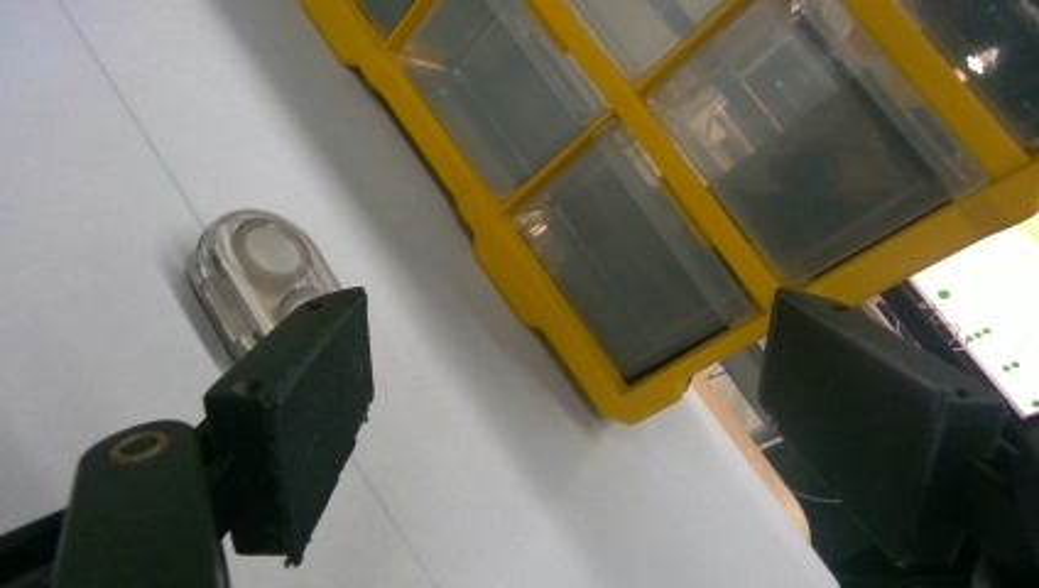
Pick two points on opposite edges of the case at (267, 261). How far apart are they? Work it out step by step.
True size ≈ 4.2 cm
Edge pixels: (204, 306), (304, 235)
Apparent size = √((304 − 204)² + (306 − 235)²) = 123 px
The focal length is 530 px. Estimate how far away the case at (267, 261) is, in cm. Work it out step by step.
Distance from the camera = focal length × true size / apparent size = 530 × 4.2 / 123 = 18.1 cm
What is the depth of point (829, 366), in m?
0.083
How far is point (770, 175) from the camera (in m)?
0.237
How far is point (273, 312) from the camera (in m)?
0.171
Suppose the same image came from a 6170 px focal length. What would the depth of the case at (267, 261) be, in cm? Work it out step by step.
Distance from the camera = focal length × true size / apparent size = 6170 × 4.2 / 123 = 210.7 cm
